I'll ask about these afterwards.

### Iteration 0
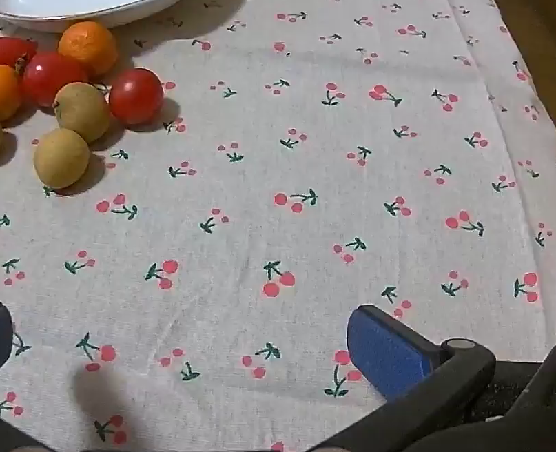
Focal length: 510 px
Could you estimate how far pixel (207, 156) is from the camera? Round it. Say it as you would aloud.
Twenty-five centimetres
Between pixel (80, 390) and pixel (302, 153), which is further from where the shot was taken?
Pixel (302, 153)
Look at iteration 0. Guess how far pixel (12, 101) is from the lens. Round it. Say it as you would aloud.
Twenty-four centimetres
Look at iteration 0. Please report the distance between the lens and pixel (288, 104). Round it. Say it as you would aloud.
Twenty-seven centimetres

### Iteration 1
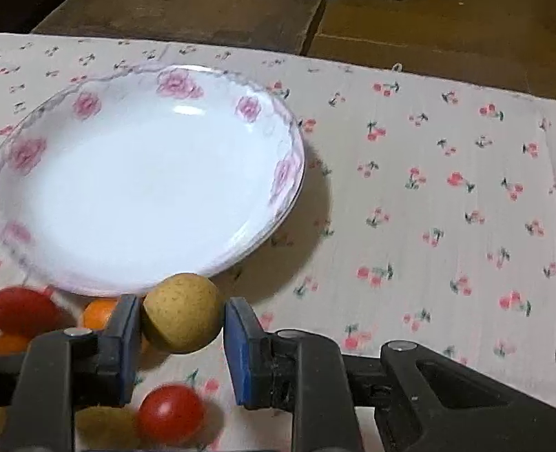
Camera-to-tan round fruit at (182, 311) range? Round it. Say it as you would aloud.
Thirteen centimetres
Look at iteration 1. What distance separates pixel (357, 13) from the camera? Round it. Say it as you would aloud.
Ninety-six centimetres
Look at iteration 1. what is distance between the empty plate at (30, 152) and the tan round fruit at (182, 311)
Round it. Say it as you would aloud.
Twenty-two centimetres

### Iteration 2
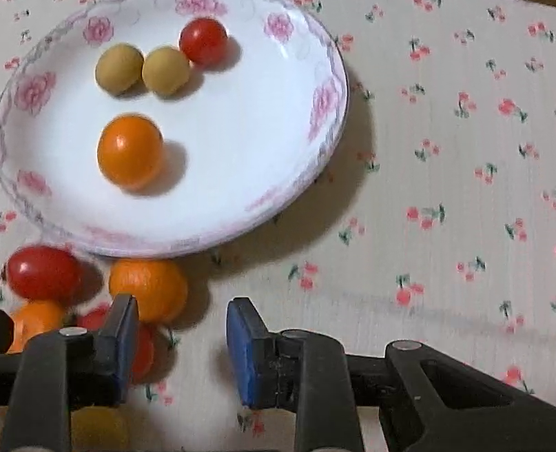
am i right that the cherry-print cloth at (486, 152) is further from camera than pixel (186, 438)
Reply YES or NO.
YES
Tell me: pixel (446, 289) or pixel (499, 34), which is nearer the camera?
Pixel (446, 289)

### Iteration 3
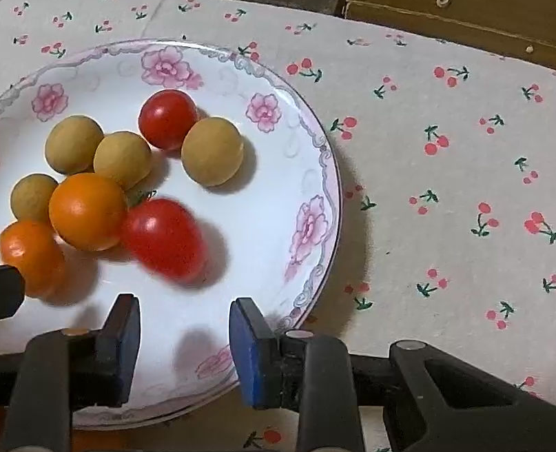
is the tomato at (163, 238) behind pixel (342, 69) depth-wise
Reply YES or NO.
NO
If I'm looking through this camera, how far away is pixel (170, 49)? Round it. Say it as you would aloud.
Twenty-four centimetres
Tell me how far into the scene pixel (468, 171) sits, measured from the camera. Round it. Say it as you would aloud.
Twenty-four centimetres
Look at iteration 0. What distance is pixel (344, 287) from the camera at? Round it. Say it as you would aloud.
Twenty-one centimetres

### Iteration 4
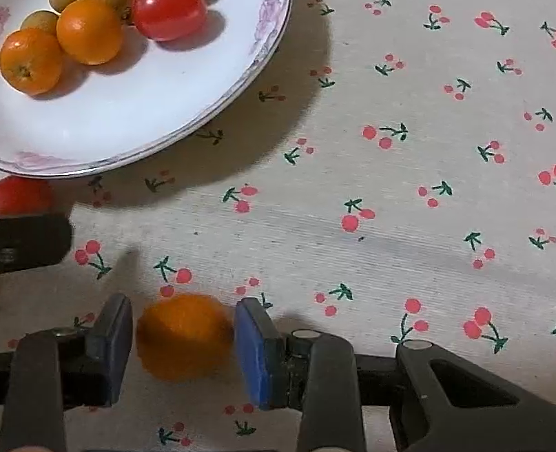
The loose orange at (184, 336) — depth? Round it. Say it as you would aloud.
Thirteen centimetres
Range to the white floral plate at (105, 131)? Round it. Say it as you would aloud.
Twenty-three centimetres

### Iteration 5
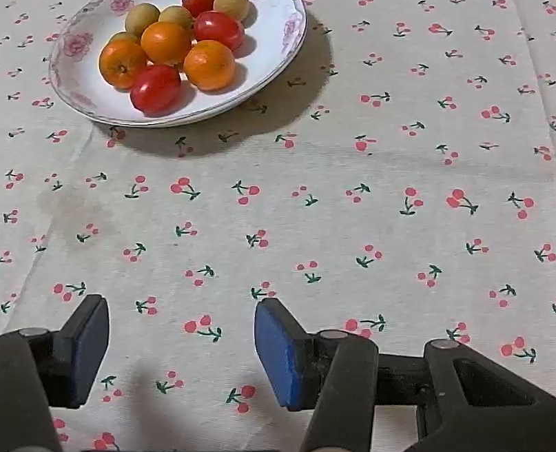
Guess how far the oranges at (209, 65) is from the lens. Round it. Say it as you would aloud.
Thirty-two centimetres
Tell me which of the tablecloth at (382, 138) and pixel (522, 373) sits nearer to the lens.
Pixel (522, 373)
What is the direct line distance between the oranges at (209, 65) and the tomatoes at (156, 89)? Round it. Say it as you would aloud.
Four centimetres
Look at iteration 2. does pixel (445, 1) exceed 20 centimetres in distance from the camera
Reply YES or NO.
YES
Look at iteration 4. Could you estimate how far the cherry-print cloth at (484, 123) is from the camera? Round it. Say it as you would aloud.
Twenty-one centimetres
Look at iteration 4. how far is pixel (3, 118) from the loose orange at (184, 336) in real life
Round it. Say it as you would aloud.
Seventeen centimetres
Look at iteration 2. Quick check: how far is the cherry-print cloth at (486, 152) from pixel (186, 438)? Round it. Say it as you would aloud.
Twenty centimetres
